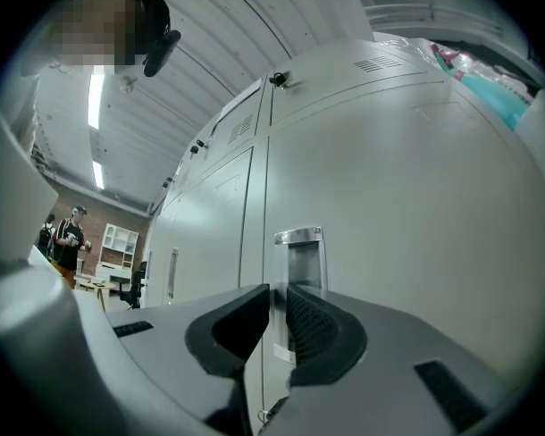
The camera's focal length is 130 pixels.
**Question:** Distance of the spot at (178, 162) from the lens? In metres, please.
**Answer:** The spot at (178, 162) sits about 2.08 metres away.

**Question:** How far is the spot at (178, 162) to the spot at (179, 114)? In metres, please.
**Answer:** Close to 0.98 metres.

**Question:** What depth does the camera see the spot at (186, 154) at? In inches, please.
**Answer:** 24 inches from the camera.

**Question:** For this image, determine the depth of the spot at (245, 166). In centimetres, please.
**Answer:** 19 centimetres or so.

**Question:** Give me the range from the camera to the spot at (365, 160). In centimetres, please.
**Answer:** Roughly 9 centimetres.

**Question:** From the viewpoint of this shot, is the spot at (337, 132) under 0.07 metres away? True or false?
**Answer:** False.

